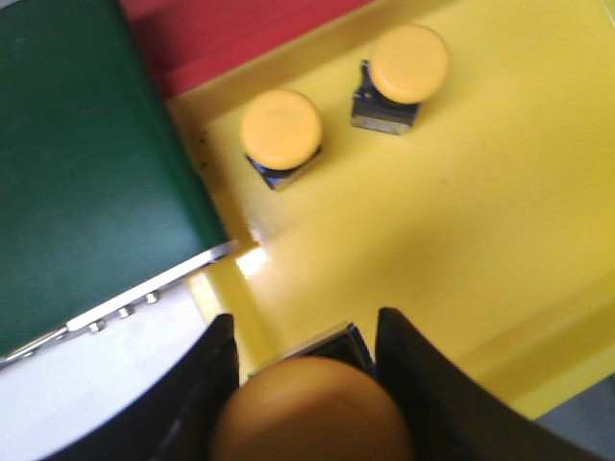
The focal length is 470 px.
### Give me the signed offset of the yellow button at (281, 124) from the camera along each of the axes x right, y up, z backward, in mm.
-11, 44, -217

